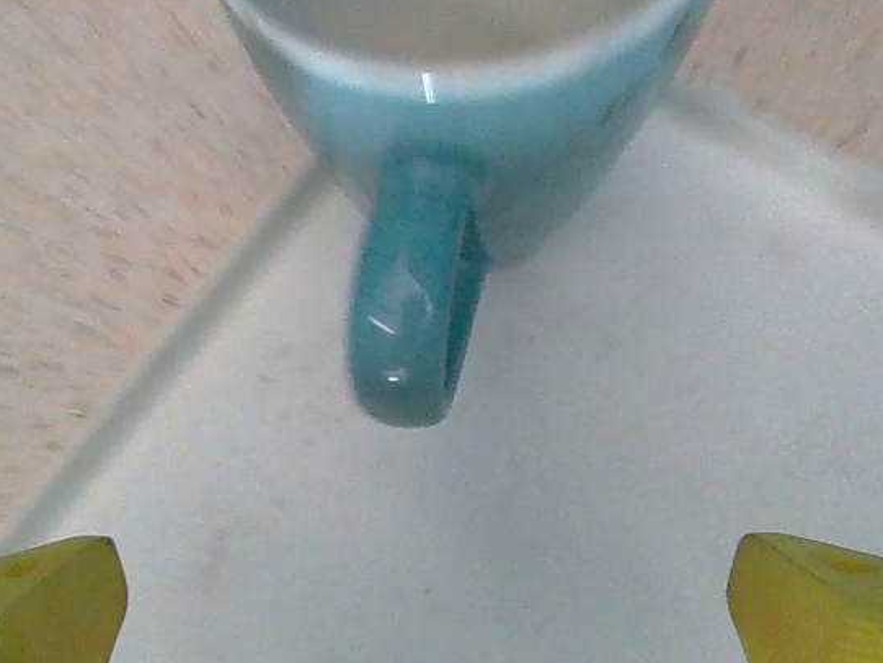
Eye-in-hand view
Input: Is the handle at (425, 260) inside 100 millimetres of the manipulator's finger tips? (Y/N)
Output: Y
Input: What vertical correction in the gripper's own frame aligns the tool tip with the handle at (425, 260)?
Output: up 41 millimetres
